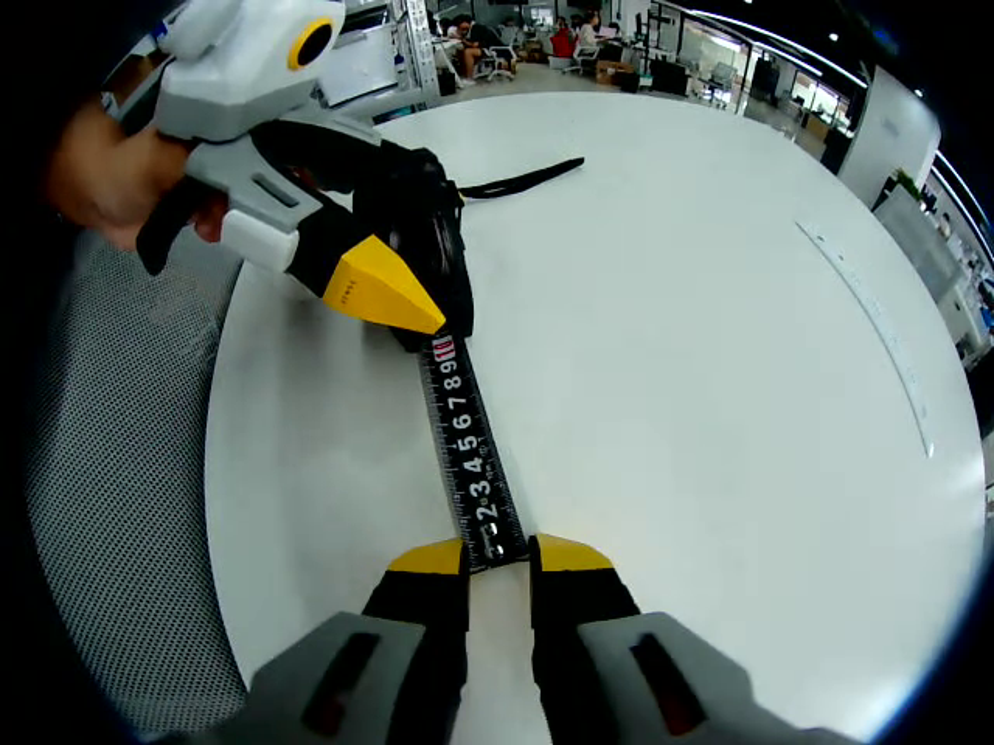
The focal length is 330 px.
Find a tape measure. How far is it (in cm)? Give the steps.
Location: (485, 512)
Edge pixels: (440, 459), (494, 442)
Size in the image = √((494 - 440)² + (459 - 442)²) = 57 px
Real size ≈ 2.2 cm
Depth = focal length × real size / size in the image = 330 × 2.2 / 57 = 12.7 cm
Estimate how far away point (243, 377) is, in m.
0.175
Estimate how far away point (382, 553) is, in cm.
12.6
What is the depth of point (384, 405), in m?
0.158
